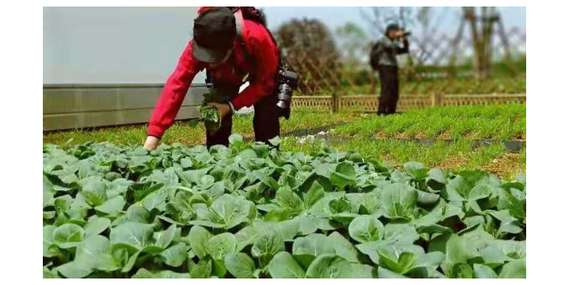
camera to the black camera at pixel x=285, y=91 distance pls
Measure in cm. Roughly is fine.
411cm

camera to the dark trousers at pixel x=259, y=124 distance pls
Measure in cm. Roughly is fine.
425cm

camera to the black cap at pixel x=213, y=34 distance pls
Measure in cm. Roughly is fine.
384cm

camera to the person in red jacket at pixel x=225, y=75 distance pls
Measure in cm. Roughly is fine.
429cm

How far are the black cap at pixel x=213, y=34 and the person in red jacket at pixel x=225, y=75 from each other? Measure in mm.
474mm

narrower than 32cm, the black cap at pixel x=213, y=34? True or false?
true

